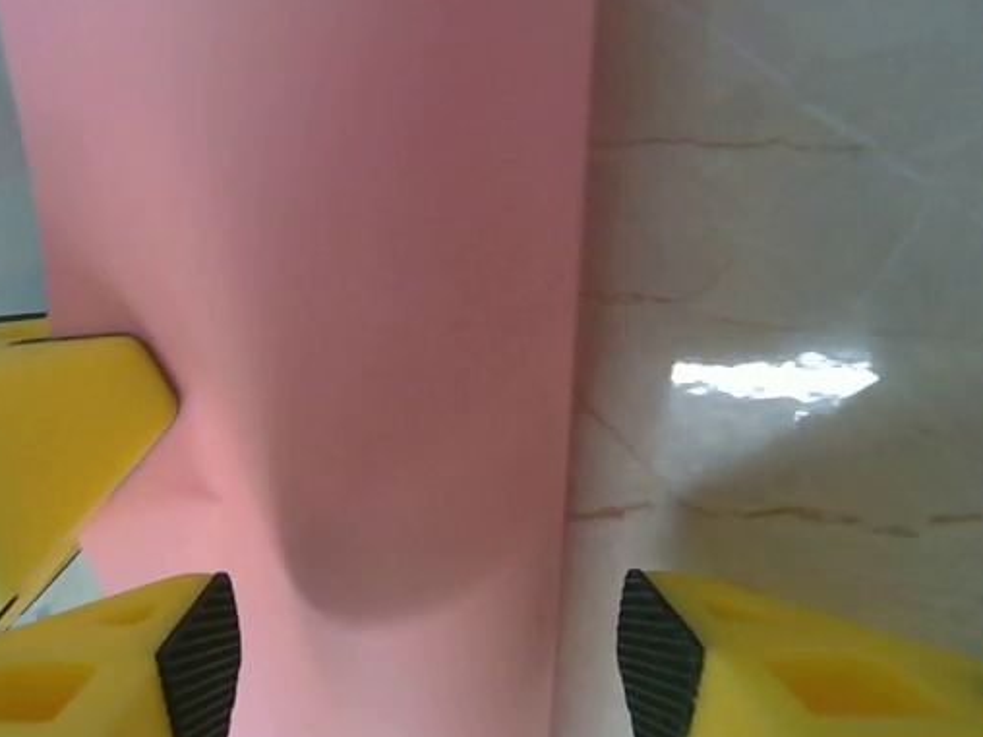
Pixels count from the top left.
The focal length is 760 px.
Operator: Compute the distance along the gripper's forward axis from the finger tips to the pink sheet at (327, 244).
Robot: The pink sheet at (327, 244): 24 millimeters.
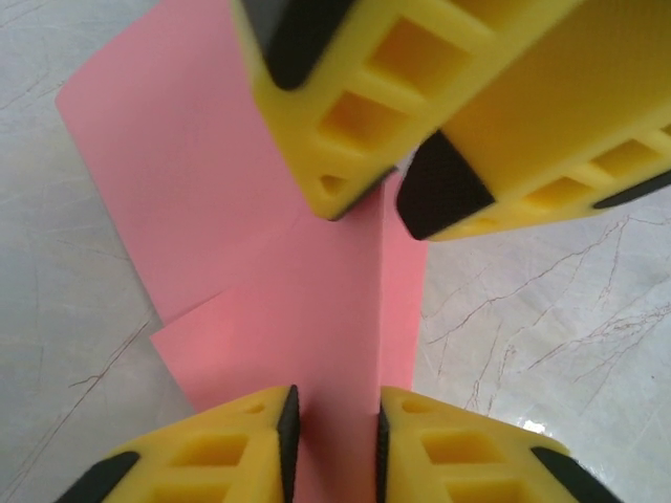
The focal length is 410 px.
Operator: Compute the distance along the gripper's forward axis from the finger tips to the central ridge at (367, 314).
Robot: The central ridge at (367, 314): 6 millimeters.
